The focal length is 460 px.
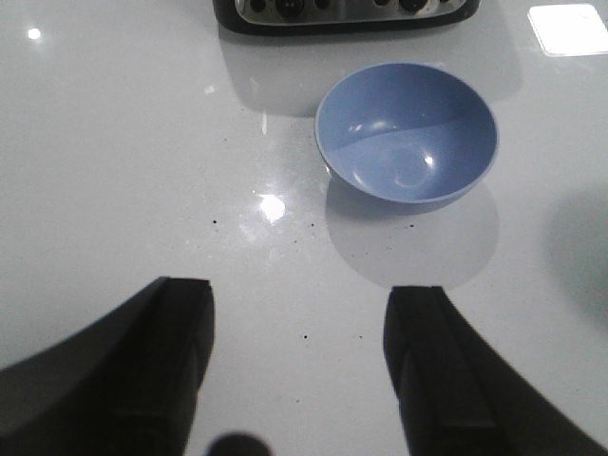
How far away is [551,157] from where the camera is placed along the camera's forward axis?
39.6 cm

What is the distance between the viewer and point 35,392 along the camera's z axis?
0.225 feet

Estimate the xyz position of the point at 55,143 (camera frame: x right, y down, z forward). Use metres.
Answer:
(-0.222, -0.056, 0.418)

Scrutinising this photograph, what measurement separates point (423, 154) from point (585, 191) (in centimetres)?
13.0

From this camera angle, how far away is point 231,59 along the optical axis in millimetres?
468

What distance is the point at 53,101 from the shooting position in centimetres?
44.5

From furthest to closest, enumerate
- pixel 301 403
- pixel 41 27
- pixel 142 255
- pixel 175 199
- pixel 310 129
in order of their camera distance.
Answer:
pixel 41 27
pixel 310 129
pixel 175 199
pixel 142 255
pixel 301 403

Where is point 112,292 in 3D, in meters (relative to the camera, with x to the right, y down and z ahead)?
(-0.141, 0.063, 0.345)

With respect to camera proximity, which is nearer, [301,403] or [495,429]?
[495,429]

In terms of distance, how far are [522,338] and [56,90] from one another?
455mm

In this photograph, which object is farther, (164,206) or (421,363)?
(164,206)

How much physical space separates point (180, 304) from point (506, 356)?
0.28 meters

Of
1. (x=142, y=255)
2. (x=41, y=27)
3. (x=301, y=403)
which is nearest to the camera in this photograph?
(x=301, y=403)

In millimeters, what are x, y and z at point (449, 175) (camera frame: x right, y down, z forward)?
(115, -25, 371)

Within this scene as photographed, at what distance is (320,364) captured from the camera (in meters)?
0.31

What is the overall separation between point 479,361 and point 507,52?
1.470 ft

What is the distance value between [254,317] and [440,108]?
0.740ft

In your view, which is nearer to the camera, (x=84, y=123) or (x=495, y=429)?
(x=495, y=429)

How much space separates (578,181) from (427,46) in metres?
0.19

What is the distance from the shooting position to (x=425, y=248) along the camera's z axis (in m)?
0.36

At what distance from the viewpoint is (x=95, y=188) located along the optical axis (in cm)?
39.2

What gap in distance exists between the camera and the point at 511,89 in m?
0.44

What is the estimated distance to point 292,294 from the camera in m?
0.34
